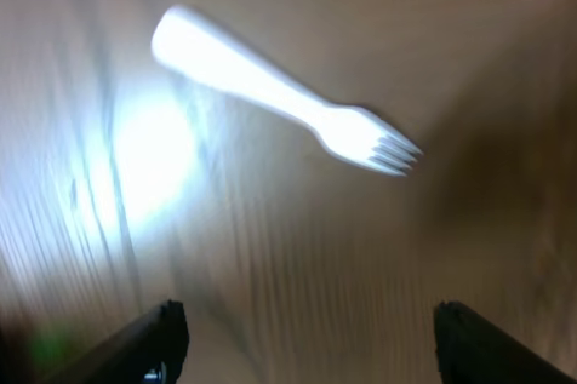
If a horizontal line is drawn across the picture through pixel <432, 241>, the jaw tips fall below it.
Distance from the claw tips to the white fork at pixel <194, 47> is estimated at 18.3 centimetres.
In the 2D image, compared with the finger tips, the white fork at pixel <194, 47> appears higher.
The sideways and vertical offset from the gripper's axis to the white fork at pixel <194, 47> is 6.4 centimetres left and 4.3 centimetres up.
